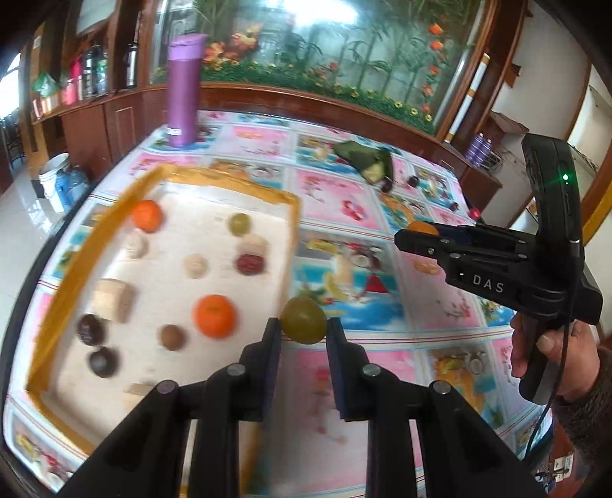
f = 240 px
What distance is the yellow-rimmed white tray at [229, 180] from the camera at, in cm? Around 25.4 cm
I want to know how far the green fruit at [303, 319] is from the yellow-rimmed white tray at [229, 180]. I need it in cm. Around 20.5 cm
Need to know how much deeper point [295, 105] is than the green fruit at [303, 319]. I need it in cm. Around 90.6 cm
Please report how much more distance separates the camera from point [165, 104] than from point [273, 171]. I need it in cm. Around 54.8 cm
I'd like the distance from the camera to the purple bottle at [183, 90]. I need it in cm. Around 28.3 cm
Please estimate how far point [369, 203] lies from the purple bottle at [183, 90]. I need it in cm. Around 38.1 cm
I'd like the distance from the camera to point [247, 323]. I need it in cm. Around 19.5 cm
